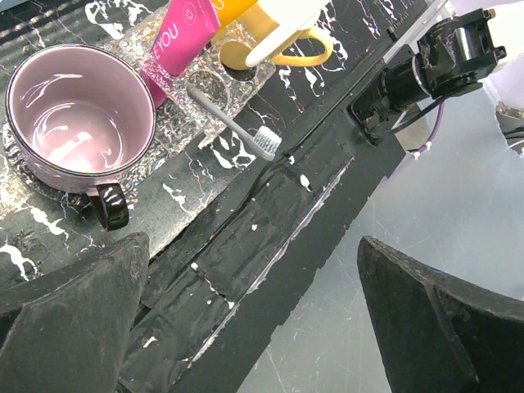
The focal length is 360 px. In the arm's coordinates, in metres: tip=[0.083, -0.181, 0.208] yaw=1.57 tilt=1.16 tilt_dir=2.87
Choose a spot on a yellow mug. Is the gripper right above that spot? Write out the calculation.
Yellow mug: pixel (267, 15)
Where the gripper would land: (139, 257)
Error right in the picture ≈ 0.065 m
Error up in the picture ≈ 0.198 m
Picture right, in the arm's axes = (cos(yaw), sin(yaw)) = (cos(1.57), sin(1.57)) = (0.001, 1.000)
Picture up, in the arm's axes = (-sin(yaw), cos(yaw)) = (-1.000, 0.001)
Move = error right * picture right + error up * picture up = 0.065 * (0.001, 1.000) + 0.198 * (-1.000, 0.001) = (-0.198, 0.065) m
Goal = tip + move = (0.083, -0.181) + (-0.198, 0.065) = (-0.115, -0.116) m
Distance to move = sqrt((-0.198)^2 + 0.065^2) = 0.208 m
Lined up (within 0.02 m)? 0.208 >= 0.02, so no
